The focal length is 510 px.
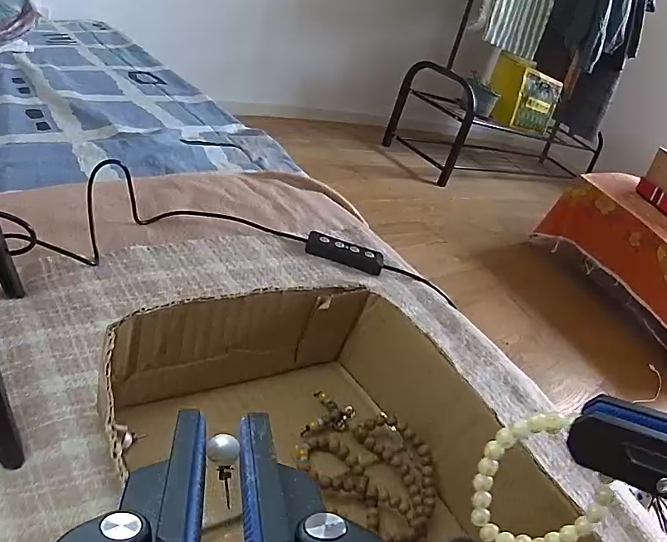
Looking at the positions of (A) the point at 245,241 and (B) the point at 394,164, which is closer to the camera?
(A) the point at 245,241

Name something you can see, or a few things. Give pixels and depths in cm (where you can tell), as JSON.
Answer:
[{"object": "open brown cardboard box", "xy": [217, 329], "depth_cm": 25.6}, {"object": "small silver-grey pearl stud earring", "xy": [221, 450]}]

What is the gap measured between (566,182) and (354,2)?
1646 millimetres

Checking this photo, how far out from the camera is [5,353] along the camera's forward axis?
246 millimetres

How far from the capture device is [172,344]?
0.243 meters

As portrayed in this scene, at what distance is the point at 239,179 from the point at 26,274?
25.9 centimetres

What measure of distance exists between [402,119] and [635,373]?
4.695 feet

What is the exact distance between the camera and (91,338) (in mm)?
281

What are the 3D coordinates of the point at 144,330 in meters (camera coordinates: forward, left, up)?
(0.227, 0.088, -0.028)

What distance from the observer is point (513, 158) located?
263.1 cm

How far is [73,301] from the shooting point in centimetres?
30.0

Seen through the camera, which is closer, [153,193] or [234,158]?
[153,193]

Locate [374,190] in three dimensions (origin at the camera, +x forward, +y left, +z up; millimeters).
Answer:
(1545, -129, 242)

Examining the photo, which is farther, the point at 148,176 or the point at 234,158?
the point at 234,158

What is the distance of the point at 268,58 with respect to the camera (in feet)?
5.585

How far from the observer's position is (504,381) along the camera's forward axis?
1.248ft

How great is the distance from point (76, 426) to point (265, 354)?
0.367ft

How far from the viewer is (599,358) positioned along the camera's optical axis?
3.941ft
